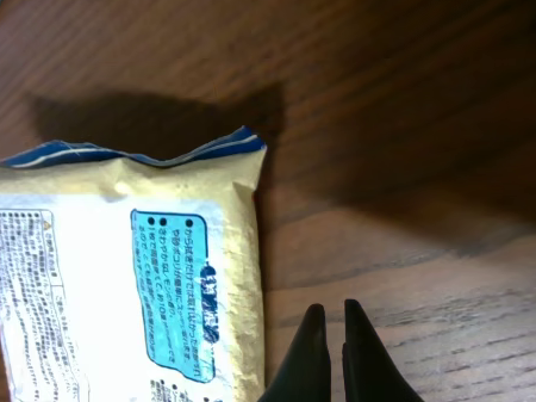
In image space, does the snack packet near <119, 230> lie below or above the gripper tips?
above
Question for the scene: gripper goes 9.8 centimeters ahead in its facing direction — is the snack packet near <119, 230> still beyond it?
no
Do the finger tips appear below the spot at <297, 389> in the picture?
no
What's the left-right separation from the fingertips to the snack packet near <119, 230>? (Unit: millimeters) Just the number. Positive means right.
-70
